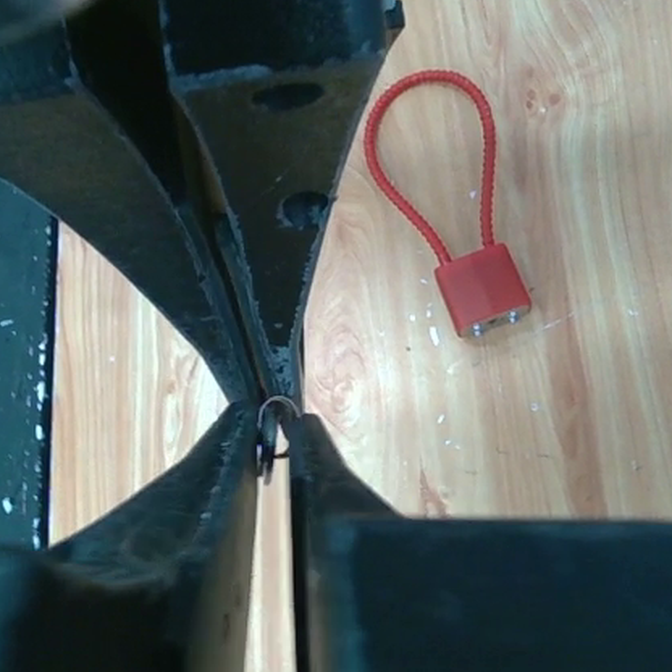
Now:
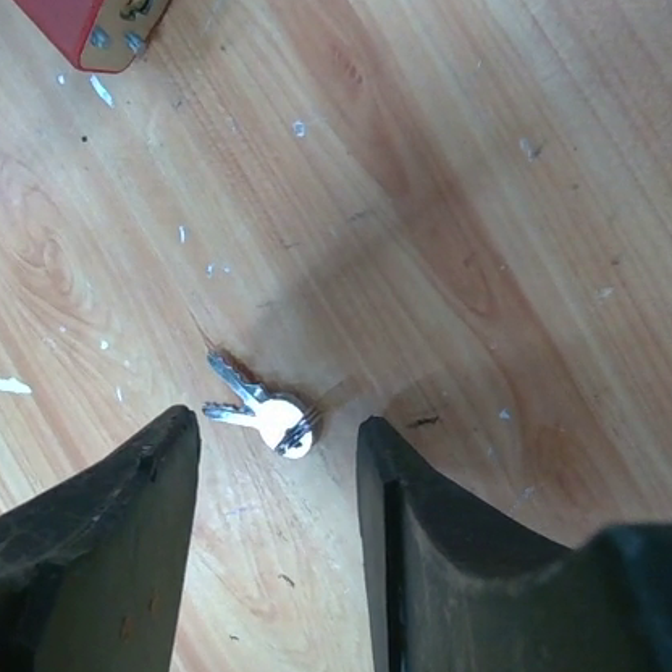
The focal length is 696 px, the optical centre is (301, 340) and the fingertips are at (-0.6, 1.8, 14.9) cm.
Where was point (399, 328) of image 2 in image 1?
[540, 512]
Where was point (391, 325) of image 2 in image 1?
[536, 509]
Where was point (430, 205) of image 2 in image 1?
[582, 468]
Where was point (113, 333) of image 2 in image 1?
[359, 445]
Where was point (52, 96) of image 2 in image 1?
[401, 321]
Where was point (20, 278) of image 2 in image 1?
[308, 389]
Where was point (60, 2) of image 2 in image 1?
[470, 306]
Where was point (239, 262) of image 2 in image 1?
[467, 447]
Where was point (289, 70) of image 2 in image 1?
[543, 382]
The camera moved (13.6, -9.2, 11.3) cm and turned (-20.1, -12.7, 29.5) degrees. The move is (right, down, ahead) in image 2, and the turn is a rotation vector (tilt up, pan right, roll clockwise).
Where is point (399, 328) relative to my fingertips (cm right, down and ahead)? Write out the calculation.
Match in image 1: (540, 512)
Lens distortion: small
With the camera's turn undone = (540, 512) rotated by (20.1, 12.7, -29.5) degrees = (725, 79)
Parallax in x = 725 - 399 = 326 px
Pixels from centre = 725 - 301 = 424 px
Depth = (focal length × move right - pixels from centre × move ahead) / parallax = (696 × 13.6 - 424 × 11.3) / 326 = (9465.6 - 4791.2) / 326 = 4674.4 / 326 = 14.3 cm
Right of the camera = (x - centre x) × depth / focal length = (399 - 301) × 14.3 / 696 = 2.0 cm
Down from the camera = (y - centre y) × depth / focal length = (328 - 340) × 14.3 / 696 = -0.2 cm
From the fingertips = (right, down, depth) - fingertips = (2.0, -0.2, 14.3) - (-0.6, 1.8, 14.9) = (2.6, -2.0, -0.6) cm
Is that point where the fingertips would close? maybe
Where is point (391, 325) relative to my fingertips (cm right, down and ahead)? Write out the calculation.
Match in image 1: (536, 509)
Lens distortion: small
With the camera's turn undone = (536, 509) rotated by (20.1, 12.7, -29.5) degrees = (719, 78)
Parallax in x = 719 - 391 = 328 px
Pixels from centre = 719 - 301 = 418 px
Depth = (focal length × move right - pixels from centre × move ahead) / parallax = (696 × 13.6 - 418 × 11.3) / 328 = (9465.6 - 4723.4) / 328 = 4742.2 / 328 = 14.5 cm
Right of the camera = (x - centre x) × depth / focal length = (391 - 301) × 14.5 / 696 = 1.9 cm
Down from the camera = (y - centre y) × depth / focal length = (325 - 340) × 14.5 / 696 = -0.3 cm
From the fingertips = (right, down, depth) - fingertips = (1.9, -0.3, 14.5) - (-0.6, 1.8, 14.9) = (2.5, -2.1, -0.4) cm
Is that point where the fingertips would close? maybe
